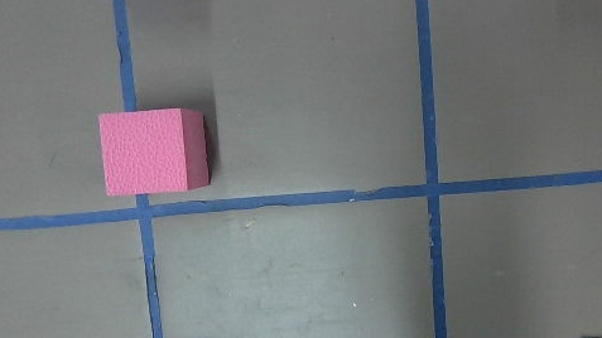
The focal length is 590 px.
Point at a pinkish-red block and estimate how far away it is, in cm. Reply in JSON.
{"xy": [153, 149], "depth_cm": 42.5}
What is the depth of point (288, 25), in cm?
47.0
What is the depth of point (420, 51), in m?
0.470
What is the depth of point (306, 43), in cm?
47.1
